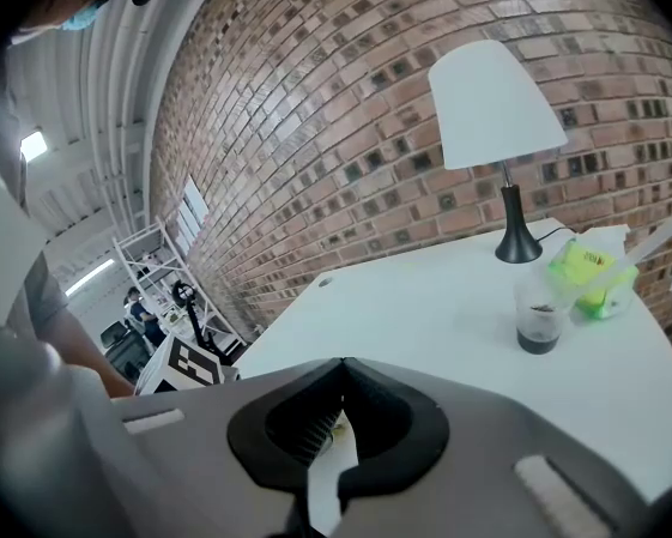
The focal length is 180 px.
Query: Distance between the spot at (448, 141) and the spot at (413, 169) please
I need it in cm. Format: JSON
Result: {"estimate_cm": 20.3}
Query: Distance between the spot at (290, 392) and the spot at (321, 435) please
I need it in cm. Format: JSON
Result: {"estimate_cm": 4.5}
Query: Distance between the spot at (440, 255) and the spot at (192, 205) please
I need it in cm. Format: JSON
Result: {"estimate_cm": 154.2}
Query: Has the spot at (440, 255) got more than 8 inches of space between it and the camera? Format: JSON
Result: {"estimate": true}
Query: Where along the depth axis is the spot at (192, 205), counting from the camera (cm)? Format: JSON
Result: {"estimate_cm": 109.0}
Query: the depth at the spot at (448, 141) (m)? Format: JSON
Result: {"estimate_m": 0.224}
